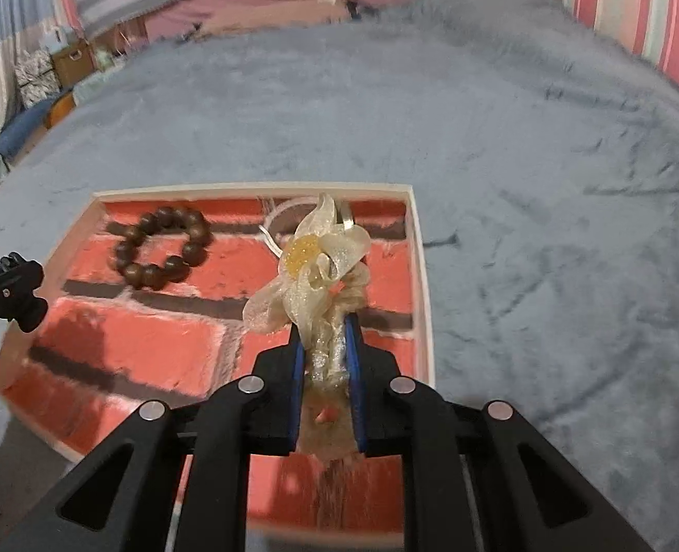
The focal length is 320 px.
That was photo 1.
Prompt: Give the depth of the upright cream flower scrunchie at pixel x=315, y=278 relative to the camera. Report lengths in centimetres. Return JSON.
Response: {"value_cm": 11.0}

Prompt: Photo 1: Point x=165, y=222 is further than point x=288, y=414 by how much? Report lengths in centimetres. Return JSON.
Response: {"value_cm": 19.2}

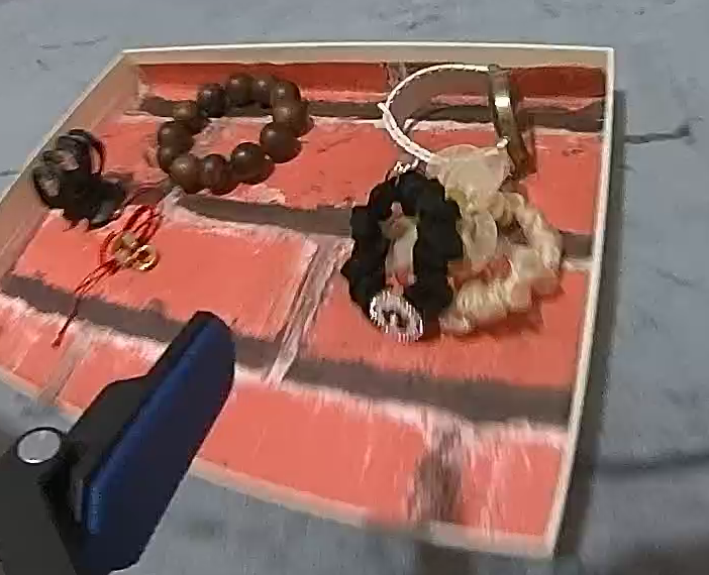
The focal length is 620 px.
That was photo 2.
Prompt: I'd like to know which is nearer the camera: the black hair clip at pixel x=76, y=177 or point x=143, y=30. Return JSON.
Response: {"value": "black hair clip at pixel x=76, y=177"}

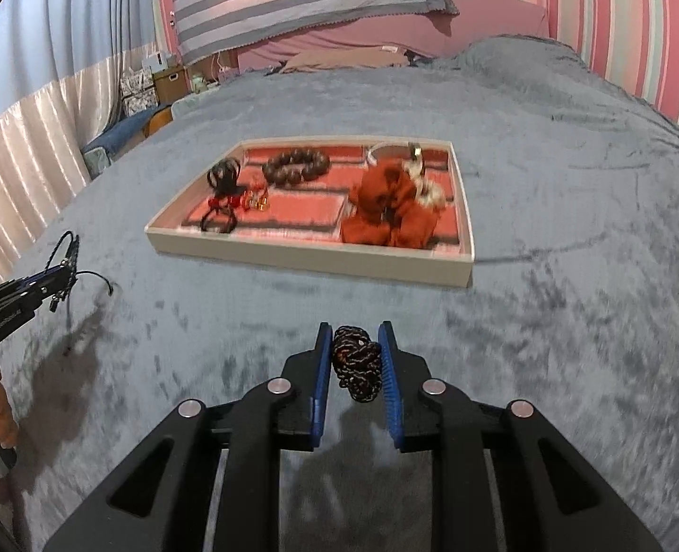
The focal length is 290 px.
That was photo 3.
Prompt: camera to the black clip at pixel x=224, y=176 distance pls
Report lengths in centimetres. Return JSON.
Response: {"value_cm": 33.6}

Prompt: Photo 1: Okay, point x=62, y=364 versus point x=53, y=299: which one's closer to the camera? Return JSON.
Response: {"value": "point x=62, y=364"}

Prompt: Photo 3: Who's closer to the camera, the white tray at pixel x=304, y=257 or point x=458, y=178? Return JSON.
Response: {"value": "white tray at pixel x=304, y=257"}

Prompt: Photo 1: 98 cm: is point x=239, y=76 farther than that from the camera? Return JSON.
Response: {"value": false}

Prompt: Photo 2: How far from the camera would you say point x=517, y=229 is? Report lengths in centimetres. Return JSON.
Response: {"value_cm": 24.9}

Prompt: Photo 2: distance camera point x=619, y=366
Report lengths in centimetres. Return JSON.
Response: {"value_cm": 22.2}

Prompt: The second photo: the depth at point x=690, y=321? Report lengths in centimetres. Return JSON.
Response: {"value_cm": 22.0}

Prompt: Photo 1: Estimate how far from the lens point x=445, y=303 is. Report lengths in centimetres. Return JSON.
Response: {"value_cm": 21.8}

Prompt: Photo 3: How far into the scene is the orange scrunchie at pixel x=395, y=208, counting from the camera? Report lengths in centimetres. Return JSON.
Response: {"value_cm": 24.5}

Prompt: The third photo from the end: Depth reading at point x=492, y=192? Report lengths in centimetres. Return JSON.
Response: {"value_cm": 28.9}

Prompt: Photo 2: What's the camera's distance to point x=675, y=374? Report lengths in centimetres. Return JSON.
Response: {"value_cm": 21.1}

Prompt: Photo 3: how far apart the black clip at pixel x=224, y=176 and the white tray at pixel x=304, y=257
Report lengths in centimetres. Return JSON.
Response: {"value_cm": 19.1}

